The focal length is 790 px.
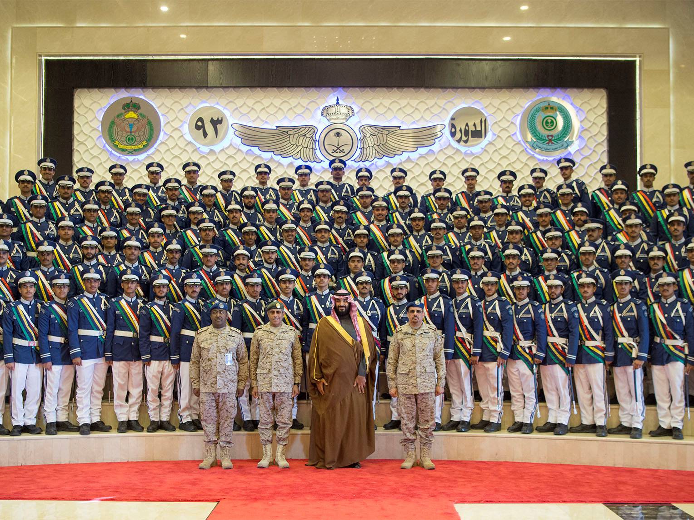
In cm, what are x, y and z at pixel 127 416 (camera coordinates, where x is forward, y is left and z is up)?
(891, 248, -177)

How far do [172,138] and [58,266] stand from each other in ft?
15.5

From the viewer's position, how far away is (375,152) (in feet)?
46.2

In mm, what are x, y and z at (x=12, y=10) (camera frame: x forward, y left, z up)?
(13803, 5893, 4390)

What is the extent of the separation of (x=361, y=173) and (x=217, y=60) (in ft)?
13.0

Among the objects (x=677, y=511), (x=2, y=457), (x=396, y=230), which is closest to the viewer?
(x=677, y=511)

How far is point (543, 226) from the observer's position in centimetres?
1080

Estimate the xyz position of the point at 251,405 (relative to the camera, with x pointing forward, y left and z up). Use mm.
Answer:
(8968, 1091, -1654)

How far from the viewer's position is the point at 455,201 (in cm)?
1180

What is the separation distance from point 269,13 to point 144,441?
8.43m

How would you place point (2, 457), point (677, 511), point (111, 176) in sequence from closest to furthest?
point (677, 511)
point (2, 457)
point (111, 176)

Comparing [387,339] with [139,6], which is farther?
[139,6]

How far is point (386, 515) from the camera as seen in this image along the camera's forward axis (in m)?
6.28

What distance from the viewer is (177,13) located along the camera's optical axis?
14.0m

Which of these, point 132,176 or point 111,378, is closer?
point 111,378

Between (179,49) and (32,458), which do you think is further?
(179,49)

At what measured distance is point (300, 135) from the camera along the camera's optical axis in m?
14.1

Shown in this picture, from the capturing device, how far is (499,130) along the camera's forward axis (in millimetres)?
14109

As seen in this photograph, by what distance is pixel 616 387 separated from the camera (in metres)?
9.01

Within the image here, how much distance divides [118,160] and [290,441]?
7386 millimetres

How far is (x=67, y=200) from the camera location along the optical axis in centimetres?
1110

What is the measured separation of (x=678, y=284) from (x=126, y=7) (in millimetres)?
10219

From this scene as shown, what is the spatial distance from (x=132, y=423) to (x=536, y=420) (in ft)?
15.3
